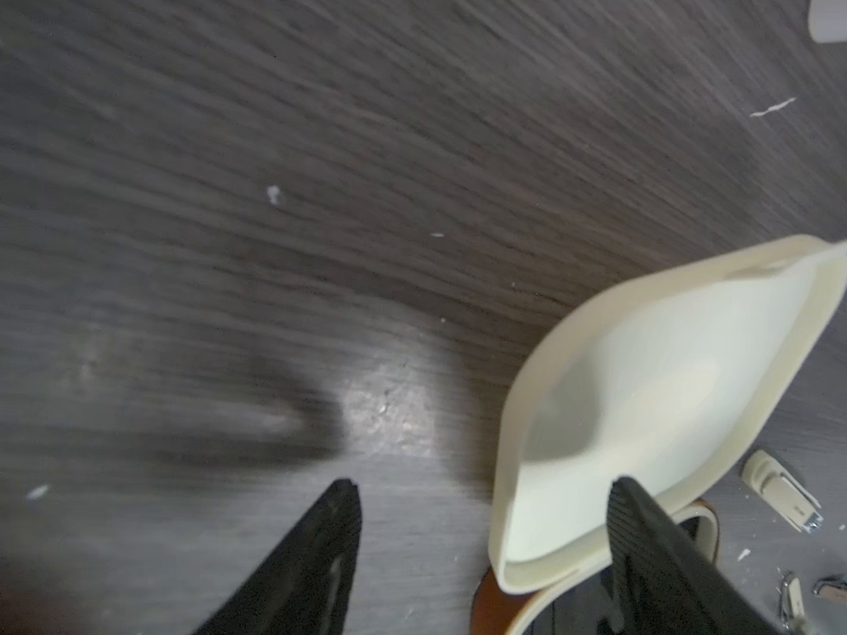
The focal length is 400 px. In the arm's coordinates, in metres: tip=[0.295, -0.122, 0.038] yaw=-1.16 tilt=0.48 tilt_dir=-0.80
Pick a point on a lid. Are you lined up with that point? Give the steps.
Lid: at (646, 390)
Where the gripper would land: (438, 439)
Error right in the picture ≈ 0.052 m
Error up in the picture ≈ 0.016 m
Picture right, in the arm's axes = (cos(yaw), sin(yaw)) = (cos(-1.16), sin(-1.16)) = (0.399, -0.917)
Picture up, in the arm's axes = (-sin(yaw), cos(yaw)) = (0.917, 0.399)
Move = error right × picture right + error up × picture up = 0.052 × (0.399, -0.917) + 0.016 × (0.917, 0.399) = (0.035, -0.041) m
Goal = tip + move = (0.295, -0.122) + (0.035, -0.041) = (0.330, -0.163) m
Distance to move = √(0.035² + (-0.041)²) = 0.054 m
Lined up (within 0.02 m)? 0.054 ≥ 0.02, so no
